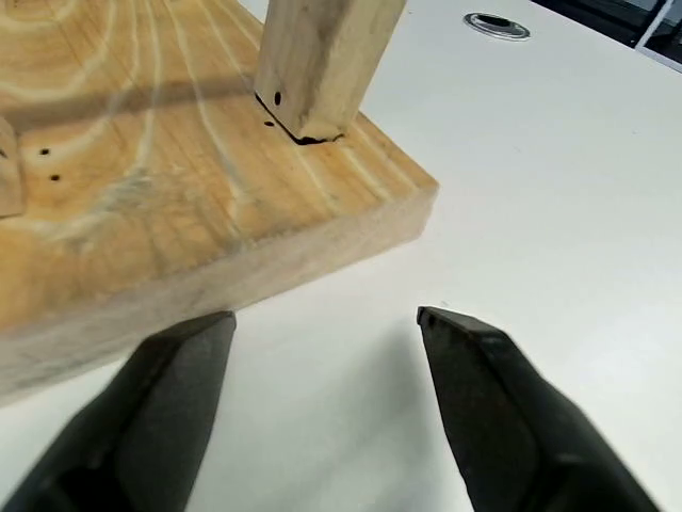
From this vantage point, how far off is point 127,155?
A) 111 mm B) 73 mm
A)
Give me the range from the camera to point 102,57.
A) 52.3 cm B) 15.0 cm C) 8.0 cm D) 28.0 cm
B)
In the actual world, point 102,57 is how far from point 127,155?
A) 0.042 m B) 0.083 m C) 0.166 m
B)
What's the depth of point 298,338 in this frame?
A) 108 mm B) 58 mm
A)
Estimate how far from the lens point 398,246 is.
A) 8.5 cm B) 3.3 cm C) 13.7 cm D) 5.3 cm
C)
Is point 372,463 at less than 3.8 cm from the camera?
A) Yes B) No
B)
